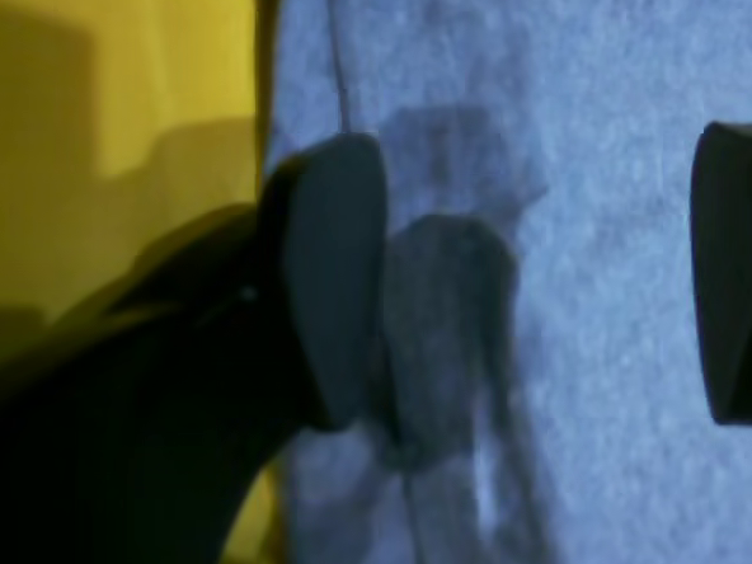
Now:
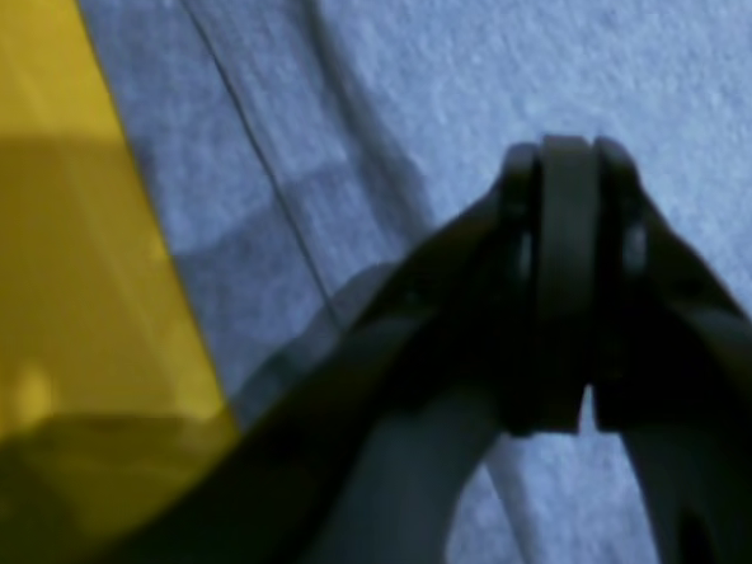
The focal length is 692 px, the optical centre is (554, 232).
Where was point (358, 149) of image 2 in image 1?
[490, 447]
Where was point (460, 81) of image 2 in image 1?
[602, 383]
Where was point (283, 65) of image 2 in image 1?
[441, 345]
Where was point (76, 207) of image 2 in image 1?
hidden
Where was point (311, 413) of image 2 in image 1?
on the gripper
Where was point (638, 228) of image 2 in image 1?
on the gripper
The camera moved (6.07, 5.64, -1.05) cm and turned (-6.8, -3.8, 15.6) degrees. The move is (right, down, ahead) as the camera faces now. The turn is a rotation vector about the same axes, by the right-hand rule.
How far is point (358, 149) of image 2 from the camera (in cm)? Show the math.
Same point in image 1: (490, 447)
Lens distortion: small
Corrected for the turn = (490, 447) rotated by (6.8, 3.8, -15.6) degrees = (584, 363)
Shift in x = 584 - 358 = 226 px
Pixels from centre = 584 - 554 = 30 px
Depth = (focal length * move right - pixels from centre * move ahead) / shift = (692 * 6.07 - 30 * (-1.05)) / 226 = (4200.44 - (-31.5)) / 226 = 4231.94 / 226 = 18.7 cm
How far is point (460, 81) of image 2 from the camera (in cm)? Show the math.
Same point in image 1: (602, 383)
Lens distortion: small
Corrected for the turn = (602, 383) rotated by (6.8, 3.8, -15.6) degrees = (674, 276)
Shift in x = 674 - 460 = 214 px
Pixels from centre = 674 - 554 = 120 px
Depth = (focal length * move right - pixels from centre * move ahead) / shift = (692 * 6.07 - 120 * (-1.05)) / 214 = (4200.44 - (-126)) / 214 = 4326.44 / 214 = 20.2 cm
